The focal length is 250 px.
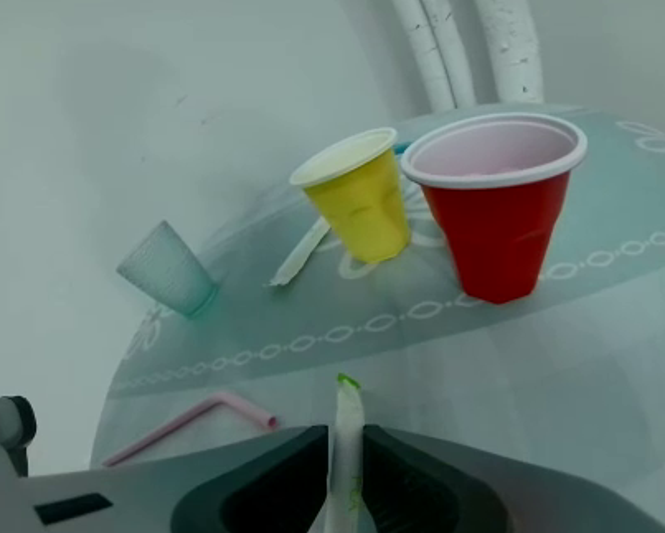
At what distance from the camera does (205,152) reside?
1.893 ft

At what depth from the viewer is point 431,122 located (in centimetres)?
40.1

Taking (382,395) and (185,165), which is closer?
(382,395)

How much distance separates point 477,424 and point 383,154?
142mm

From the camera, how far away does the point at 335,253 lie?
8.74 inches

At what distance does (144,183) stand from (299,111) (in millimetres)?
437

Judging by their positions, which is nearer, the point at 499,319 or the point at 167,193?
the point at 499,319

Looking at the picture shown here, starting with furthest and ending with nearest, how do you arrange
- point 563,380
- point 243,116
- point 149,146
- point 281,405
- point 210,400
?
point 243,116 > point 149,146 > point 210,400 > point 281,405 > point 563,380

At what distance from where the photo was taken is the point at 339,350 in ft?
0.47

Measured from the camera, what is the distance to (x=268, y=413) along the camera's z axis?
0.13m

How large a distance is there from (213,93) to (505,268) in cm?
71.5

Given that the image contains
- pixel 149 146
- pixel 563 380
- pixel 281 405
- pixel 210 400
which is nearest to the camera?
pixel 563 380

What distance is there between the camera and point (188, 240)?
62.2 centimetres

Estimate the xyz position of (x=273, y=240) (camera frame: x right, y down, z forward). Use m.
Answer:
(-0.075, -0.034, 0.315)

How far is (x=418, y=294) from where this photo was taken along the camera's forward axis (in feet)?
0.48

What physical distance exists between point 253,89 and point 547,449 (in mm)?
782

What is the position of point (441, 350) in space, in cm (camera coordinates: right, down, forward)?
(5.4, 4.1, 11.3)

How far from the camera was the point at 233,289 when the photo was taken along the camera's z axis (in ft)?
0.88

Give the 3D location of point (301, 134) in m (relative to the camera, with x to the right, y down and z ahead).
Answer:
(-0.086, -0.366, 0.666)

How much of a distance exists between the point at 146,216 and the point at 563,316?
0.76 metres

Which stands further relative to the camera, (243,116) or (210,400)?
(243,116)

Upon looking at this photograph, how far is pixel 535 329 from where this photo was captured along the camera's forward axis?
0.10 meters

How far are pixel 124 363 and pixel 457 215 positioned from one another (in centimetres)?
43.9
